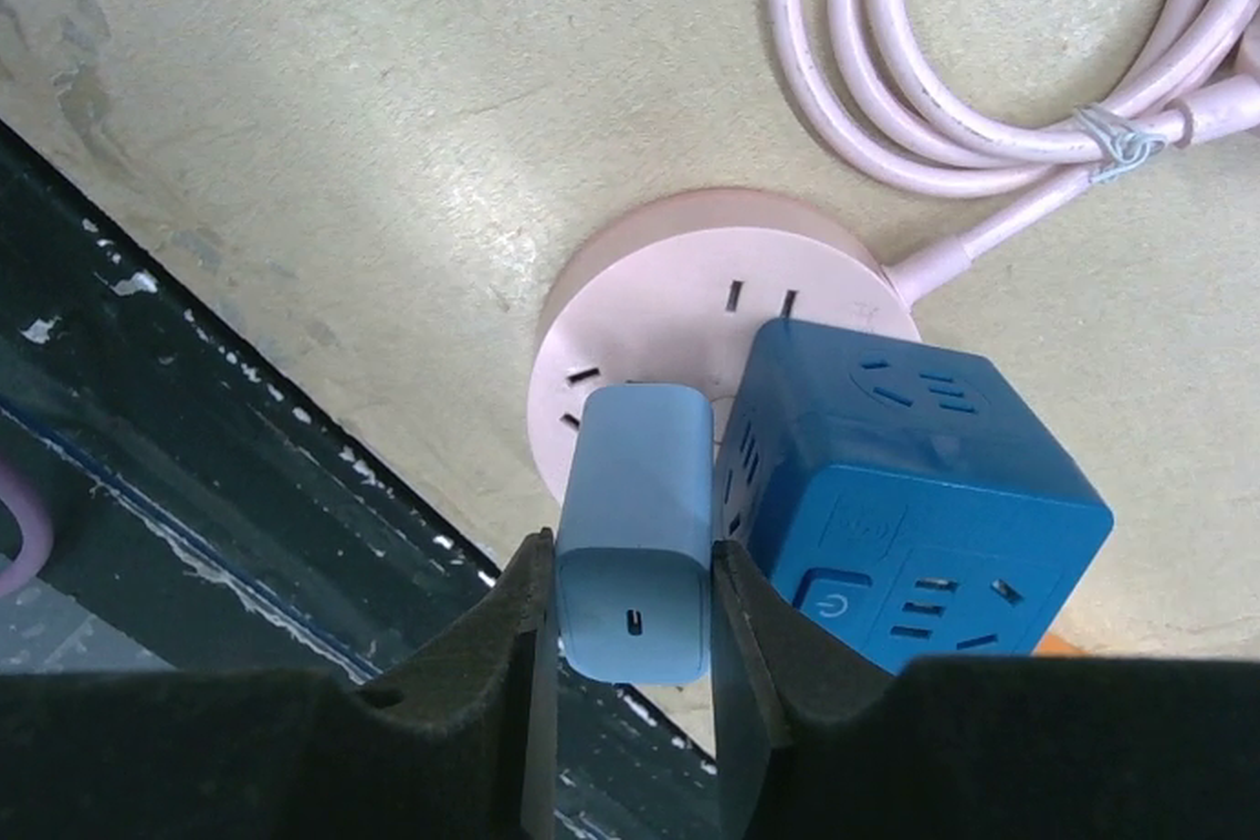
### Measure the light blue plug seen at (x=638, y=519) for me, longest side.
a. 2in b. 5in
a

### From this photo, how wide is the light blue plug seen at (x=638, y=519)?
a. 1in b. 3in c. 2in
a

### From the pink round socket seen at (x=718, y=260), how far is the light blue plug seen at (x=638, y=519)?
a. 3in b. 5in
a

